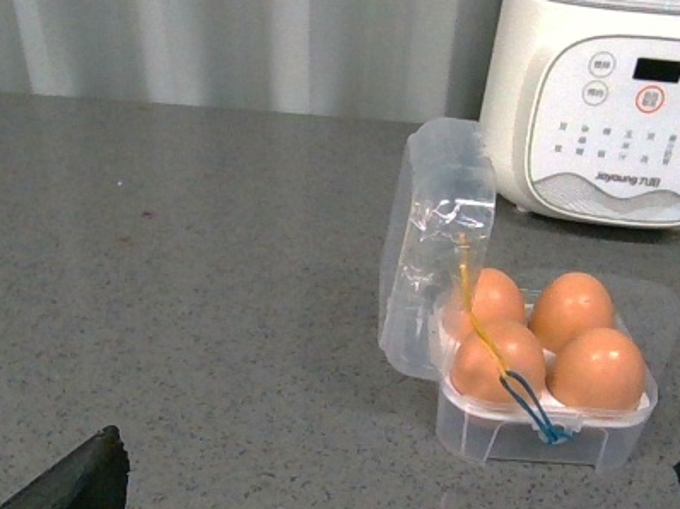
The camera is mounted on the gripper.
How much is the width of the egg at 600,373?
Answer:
1.6 inches.
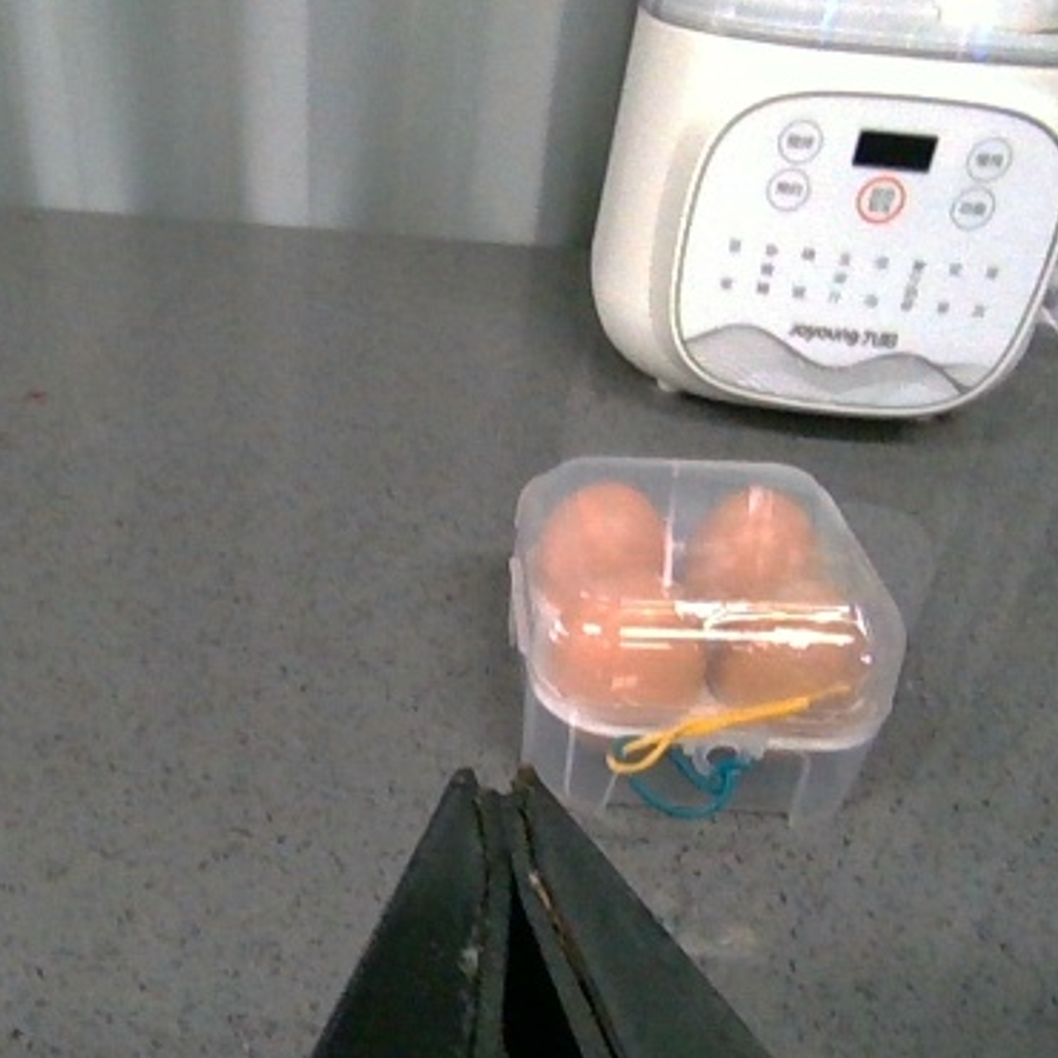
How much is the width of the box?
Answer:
4.0 inches.
